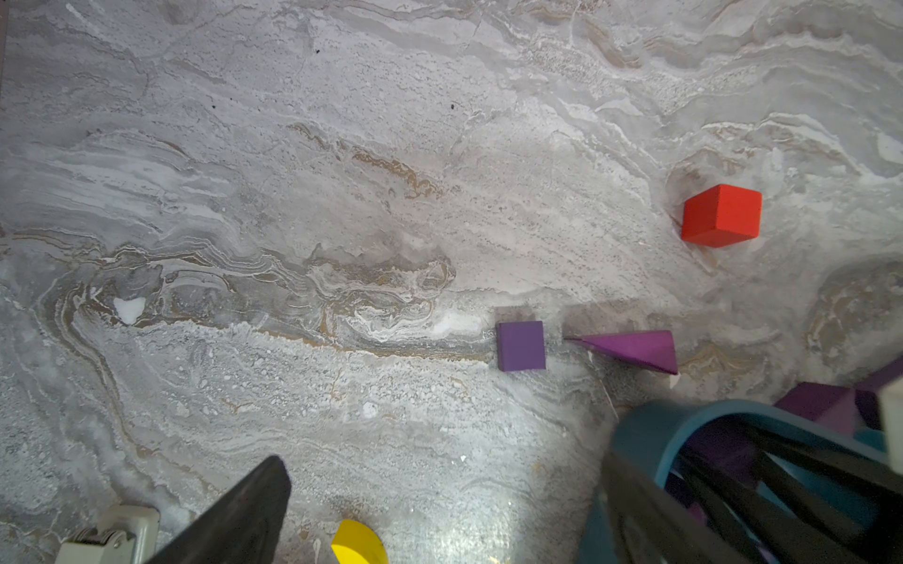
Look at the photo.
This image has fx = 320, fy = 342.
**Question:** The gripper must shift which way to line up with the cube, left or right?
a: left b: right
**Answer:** b

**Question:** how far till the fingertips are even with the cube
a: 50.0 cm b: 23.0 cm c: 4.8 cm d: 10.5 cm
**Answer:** d

